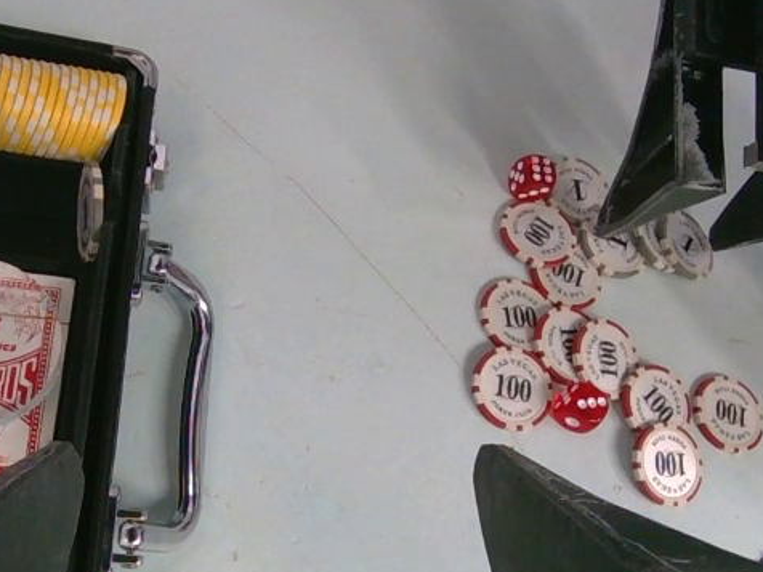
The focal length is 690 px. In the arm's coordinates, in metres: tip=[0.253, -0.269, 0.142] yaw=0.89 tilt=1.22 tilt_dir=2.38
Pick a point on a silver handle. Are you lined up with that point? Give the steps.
Silver handle: at (151, 531)
Going straight down, the gripper lands at: (201, 532)
Gap right in the image ≈ -0.020 m
Gap up in the image ≈ -0.002 m
Image right, in the arm's axes = (cos(yaw), sin(yaw)) = (cos(0.89), sin(0.89)) = (0.629, 0.777)
Image up, in the arm's axes = (-sin(yaw), cos(yaw)) = (-0.777, 0.629)
Move = gap right × image right + gap up × image up = -0.020 × (0.629, 0.777) + (-0.002) × (-0.777, 0.629) = (-0.011, -0.017) m
Goal = tip + move = (0.253, -0.269) + (-0.011, -0.017) = (0.242, -0.286) m
Length of the move = √((-0.011)² + (-0.017)²) = 0.02025 m
Lined up (within 0.02 m)? 0.02025 ≥ 0.02, so no
